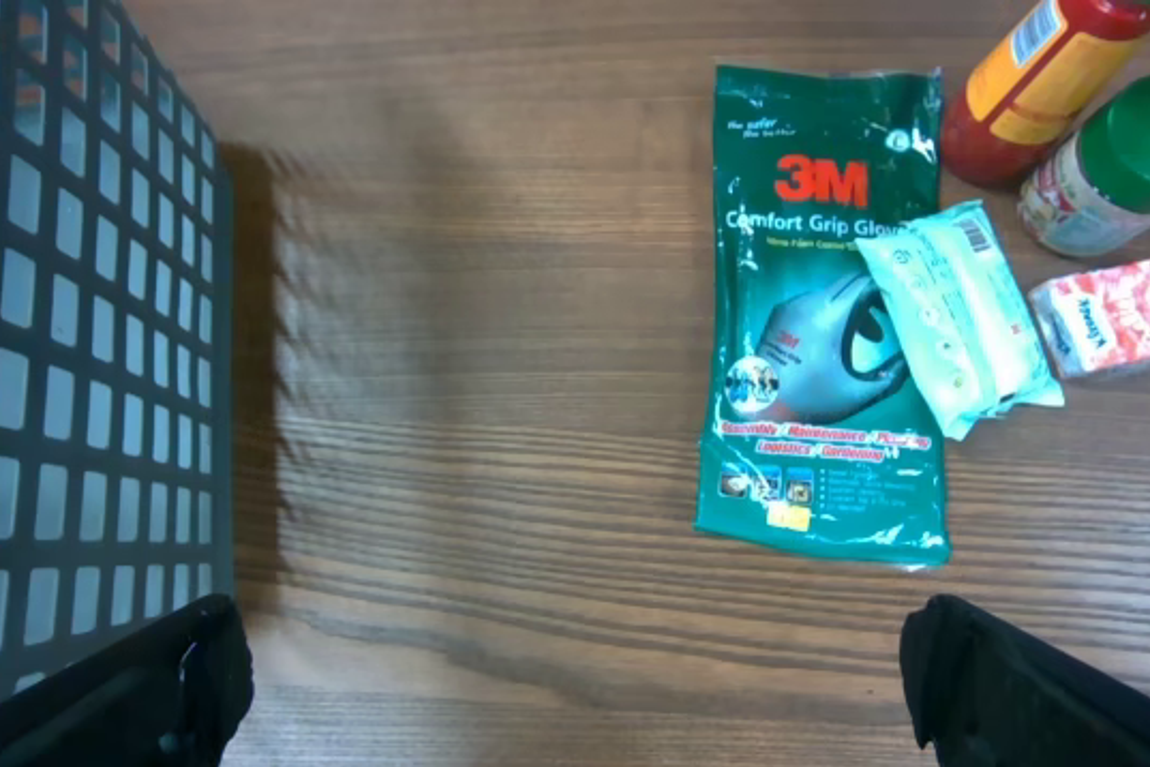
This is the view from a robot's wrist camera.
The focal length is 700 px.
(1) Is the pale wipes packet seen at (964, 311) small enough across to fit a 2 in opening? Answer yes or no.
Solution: no
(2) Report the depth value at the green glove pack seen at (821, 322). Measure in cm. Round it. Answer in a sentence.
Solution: The depth of the green glove pack seen at (821, 322) is 40 cm.
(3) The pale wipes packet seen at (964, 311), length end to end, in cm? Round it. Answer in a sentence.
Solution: From one end to the other, the pale wipes packet seen at (964, 311) is roughly 12 cm.
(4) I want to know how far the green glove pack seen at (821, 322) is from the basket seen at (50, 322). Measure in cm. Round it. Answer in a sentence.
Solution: The distance of the green glove pack seen at (821, 322) from the basket seen at (50, 322) is about 36 cm.
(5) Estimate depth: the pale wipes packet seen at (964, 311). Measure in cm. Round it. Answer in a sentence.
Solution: The pale wipes packet seen at (964, 311) has a depth from the camera of 37 cm.
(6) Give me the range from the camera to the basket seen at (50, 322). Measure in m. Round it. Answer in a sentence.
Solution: The camera sees the basket seen at (50, 322) at a depth of 0.25 m.
